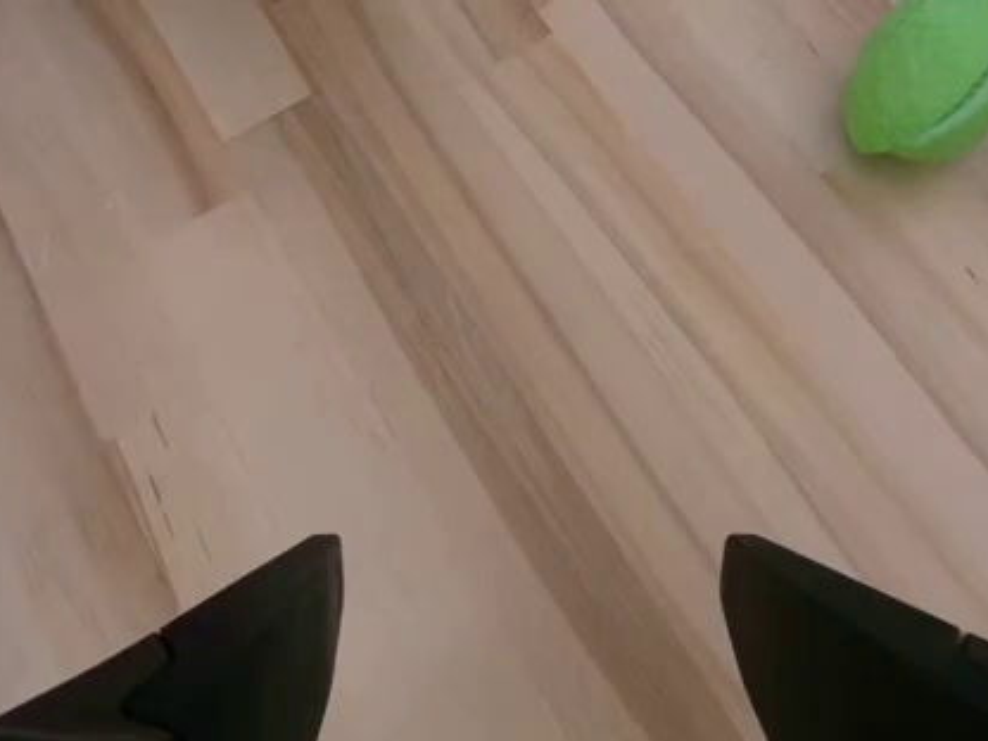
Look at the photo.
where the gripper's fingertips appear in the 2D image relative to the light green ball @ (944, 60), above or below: Below
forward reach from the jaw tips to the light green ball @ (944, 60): 18.2 centimetres
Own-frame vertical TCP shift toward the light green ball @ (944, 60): Up
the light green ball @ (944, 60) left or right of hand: Right
